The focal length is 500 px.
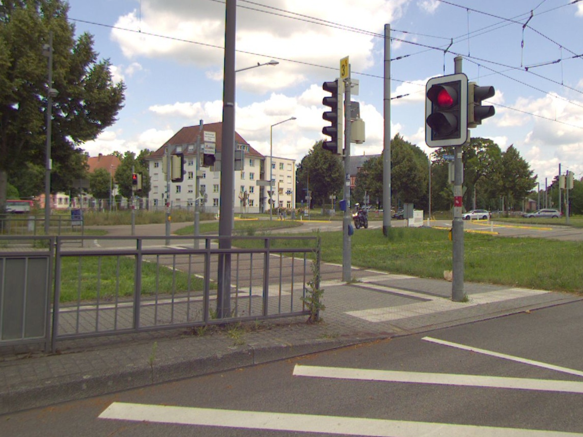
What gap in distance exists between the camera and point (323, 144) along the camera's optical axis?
9.36 meters

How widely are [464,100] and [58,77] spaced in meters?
22.0

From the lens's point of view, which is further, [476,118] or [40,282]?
[40,282]

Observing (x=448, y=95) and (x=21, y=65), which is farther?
(x=21, y=65)

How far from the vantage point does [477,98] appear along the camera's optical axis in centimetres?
727

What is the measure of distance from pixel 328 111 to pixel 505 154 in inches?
3072

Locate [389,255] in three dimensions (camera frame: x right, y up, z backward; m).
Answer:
(2.58, -0.94, -13.28)

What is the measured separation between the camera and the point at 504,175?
263ft

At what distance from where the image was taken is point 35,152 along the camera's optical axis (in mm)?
28428

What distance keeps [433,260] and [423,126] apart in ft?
16.0

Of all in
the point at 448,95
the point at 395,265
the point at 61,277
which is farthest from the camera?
the point at 395,265

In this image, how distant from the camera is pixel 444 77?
7136 mm

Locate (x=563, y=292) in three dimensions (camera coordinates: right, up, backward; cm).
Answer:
(422, -109, -786)

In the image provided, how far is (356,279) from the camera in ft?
30.4

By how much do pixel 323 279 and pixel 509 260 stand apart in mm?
4424

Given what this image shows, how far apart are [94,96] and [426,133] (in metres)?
22.3

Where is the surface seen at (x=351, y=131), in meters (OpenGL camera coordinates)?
(1.16, 1.62, -9.56)

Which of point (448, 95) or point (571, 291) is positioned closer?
point (448, 95)

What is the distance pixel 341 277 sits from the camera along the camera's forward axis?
9454 millimetres

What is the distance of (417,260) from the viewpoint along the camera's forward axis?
11.2 m

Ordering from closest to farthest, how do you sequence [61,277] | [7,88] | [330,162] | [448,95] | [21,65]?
1. [448,95]
2. [61,277]
3. [21,65]
4. [7,88]
5. [330,162]

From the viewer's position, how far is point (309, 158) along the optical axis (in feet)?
252

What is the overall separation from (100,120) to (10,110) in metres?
4.30
